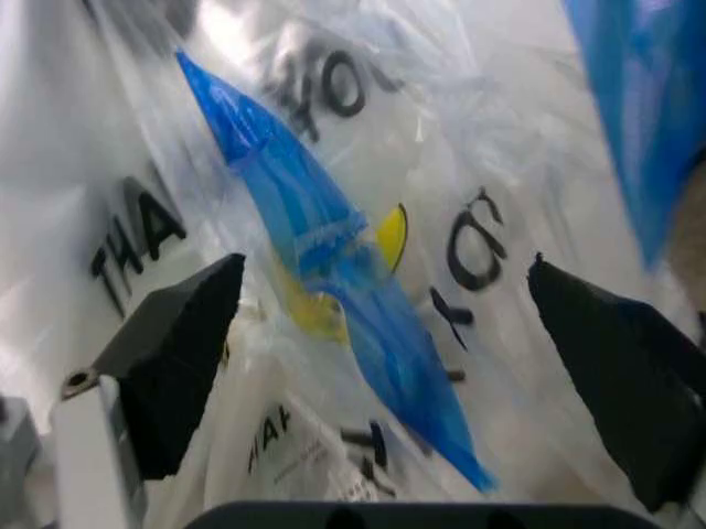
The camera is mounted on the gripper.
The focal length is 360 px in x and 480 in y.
### The spot at pixel (322,63) closer than the spot at pixel (629,359)?
no

### Could you tell me how far apart the spot at pixel (287,67) and the spot at pixel (646,349) really are?
18.4 cm

### Of the spot at pixel (287,67) and the spot at pixel (646,349), which one is farther from the camera?
the spot at pixel (287,67)

### the depth at the spot at pixel (174,97)?
19.9 cm

### What distance separates the spot at pixel (151,258) from the spot at pixel (629,359)?
21.3 cm

